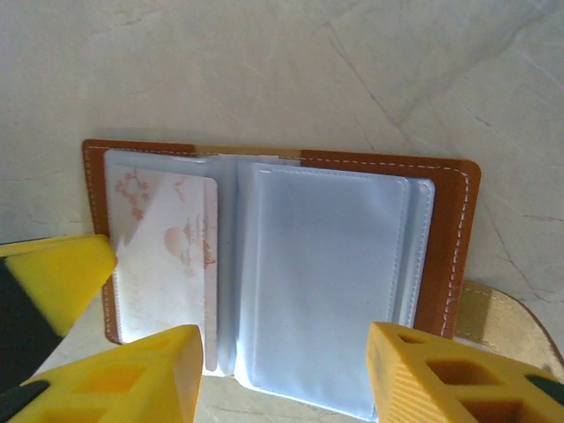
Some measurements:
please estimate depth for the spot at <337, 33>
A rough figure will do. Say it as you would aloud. Twelve centimetres
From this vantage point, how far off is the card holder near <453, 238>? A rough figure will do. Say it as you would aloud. Twelve centimetres
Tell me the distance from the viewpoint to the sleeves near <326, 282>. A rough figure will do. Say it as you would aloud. Thirteen centimetres
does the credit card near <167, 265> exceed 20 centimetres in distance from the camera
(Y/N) N
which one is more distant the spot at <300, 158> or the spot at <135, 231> The spot at <135, 231>
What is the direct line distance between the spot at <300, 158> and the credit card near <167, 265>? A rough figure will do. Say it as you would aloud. Seven centimetres
